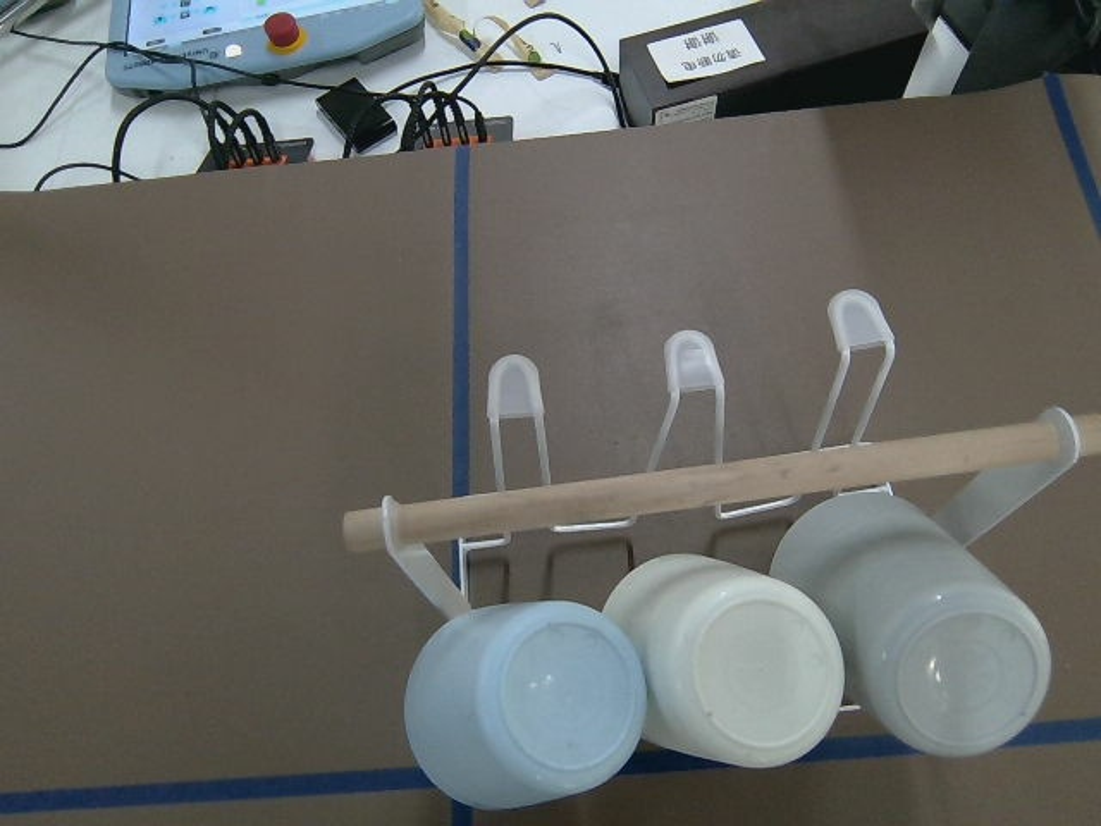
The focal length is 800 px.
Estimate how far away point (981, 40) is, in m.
0.641
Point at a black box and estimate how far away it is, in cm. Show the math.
Pixel: (831, 52)
Edges: (622, 72), (923, 39)
Apparent size = √((923 − 622)² + (72 − 39)²) = 303 px
True size ≈ 23.4 cm
Depth = focal length × true size / apparent size = 800 × 23.4 / 303 = 61.8 cm
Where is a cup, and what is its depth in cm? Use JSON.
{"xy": [947, 653], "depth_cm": 24.0}
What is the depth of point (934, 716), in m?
0.242
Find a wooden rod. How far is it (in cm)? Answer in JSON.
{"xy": [926, 456], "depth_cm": 25.6}
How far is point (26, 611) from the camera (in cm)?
44.0
